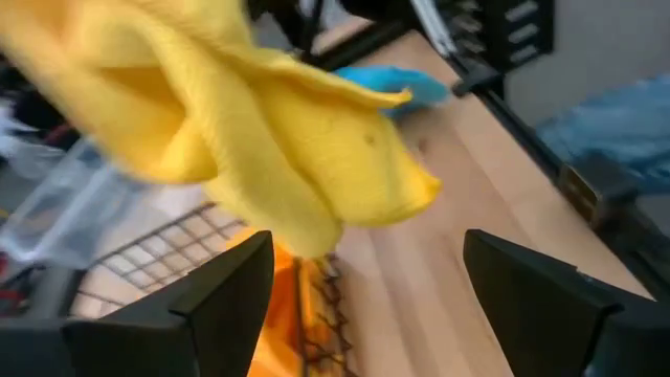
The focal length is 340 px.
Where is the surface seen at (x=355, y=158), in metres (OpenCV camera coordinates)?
(0.007, -0.013, 0.136)

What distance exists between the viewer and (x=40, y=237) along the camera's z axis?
1.769 feet

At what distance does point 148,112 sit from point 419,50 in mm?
517

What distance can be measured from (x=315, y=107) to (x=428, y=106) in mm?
364

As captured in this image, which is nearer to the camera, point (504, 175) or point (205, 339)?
point (205, 339)

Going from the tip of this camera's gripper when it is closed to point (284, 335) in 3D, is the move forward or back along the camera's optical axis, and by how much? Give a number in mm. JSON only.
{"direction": "forward", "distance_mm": 159}

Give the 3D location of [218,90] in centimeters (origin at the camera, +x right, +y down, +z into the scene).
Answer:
(-3.8, -3.2, 10.7)

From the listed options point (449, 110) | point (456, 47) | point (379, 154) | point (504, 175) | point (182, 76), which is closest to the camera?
point (182, 76)

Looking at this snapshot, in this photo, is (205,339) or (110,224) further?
(110,224)

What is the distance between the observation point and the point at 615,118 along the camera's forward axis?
1.552 ft

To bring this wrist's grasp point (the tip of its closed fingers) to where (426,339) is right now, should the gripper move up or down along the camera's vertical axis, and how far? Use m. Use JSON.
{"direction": "down", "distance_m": 0.109}

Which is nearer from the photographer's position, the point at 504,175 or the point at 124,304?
the point at 504,175

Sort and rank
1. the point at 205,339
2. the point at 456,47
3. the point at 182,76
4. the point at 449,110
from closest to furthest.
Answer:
1. the point at 205,339
2. the point at 182,76
3. the point at 449,110
4. the point at 456,47

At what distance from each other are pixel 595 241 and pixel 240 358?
0.306 m

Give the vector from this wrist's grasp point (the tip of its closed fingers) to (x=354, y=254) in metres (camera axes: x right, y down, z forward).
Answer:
(0.008, 0.051, 0.268)

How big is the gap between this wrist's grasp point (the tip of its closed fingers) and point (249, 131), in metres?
0.058

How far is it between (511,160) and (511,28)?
14.41 inches

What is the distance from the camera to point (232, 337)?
3.02 inches

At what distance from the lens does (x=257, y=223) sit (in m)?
0.129

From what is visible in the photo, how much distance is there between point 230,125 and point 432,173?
12.53 inches

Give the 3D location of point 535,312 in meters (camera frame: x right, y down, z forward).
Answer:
(0.043, 0.026, 0.073)

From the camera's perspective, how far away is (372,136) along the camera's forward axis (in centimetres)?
13.8

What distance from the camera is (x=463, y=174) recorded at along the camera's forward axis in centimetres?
37.4

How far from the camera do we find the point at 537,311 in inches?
2.84

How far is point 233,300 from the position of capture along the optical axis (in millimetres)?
76

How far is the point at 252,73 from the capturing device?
118 mm

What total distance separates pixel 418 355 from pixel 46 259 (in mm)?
471
